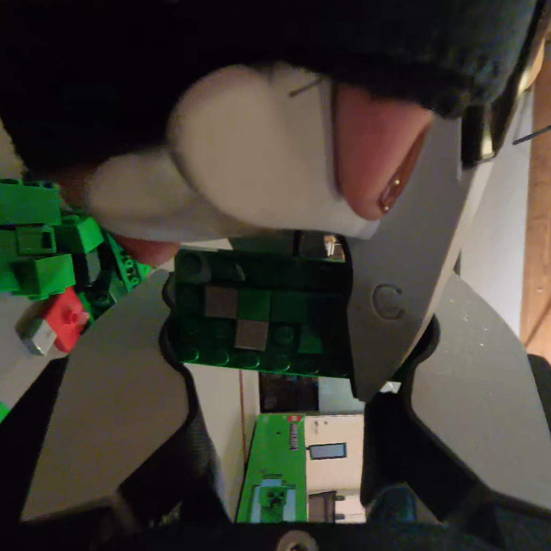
Q: Could you figure out which of the spot at column 463, row 462 and the spot at column 443, row 325 is farther away?
A: spot at column 443, row 325
Q: dist the spot at column 210, row 493 to the spot at column 463, row 462, in millimeters?
A: 43
Q: Please compute the straight-line distance between the spot at column 443, row 325 and the spot at column 133, row 241. Give it in millimeters.
A: 74
Q: What distance separates the spot at column 514, row 173 from the camera, in millimeters?
A: 3619
Q: In terms of distance from the camera, by what margin does the spot at column 276, row 247 exceed the spot at column 133, row 241, in millimeters?
A: 30
